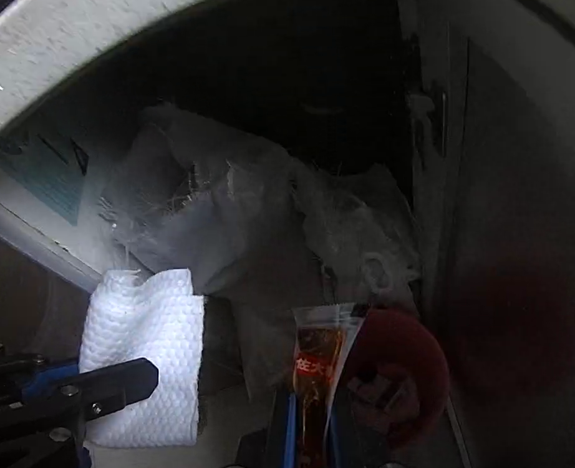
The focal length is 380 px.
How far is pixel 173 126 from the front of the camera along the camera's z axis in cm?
43.0

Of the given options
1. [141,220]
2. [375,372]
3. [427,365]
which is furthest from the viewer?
[375,372]

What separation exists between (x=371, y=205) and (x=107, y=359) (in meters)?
0.403

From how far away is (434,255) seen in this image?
0.375 meters

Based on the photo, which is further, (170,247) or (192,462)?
(192,462)

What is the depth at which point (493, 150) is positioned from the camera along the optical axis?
16.7 centimetres

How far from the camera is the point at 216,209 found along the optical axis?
0.376m

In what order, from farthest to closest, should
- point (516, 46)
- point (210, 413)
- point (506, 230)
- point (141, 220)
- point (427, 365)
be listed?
point (210, 413) → point (427, 365) → point (141, 220) → point (506, 230) → point (516, 46)

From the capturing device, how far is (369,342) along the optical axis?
616 mm

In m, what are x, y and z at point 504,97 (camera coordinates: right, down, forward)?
(0.086, -0.059, 0.131)

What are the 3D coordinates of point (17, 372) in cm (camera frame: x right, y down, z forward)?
(-12.0, 5.4, 12.9)

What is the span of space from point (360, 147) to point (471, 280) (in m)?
0.253

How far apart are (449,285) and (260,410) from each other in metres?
0.521

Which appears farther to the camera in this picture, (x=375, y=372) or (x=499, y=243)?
(x=375, y=372)

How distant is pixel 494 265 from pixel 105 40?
25.4 centimetres

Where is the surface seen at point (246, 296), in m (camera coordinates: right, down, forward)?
(-0.062, 0.093, 0.570)

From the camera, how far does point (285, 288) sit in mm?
615

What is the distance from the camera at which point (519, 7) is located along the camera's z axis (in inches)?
3.41

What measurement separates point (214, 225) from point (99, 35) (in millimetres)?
277

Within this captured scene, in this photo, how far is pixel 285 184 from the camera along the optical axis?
1.380ft

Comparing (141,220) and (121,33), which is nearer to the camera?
(121,33)

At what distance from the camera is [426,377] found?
51.9 centimetres

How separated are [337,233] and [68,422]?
0.430m
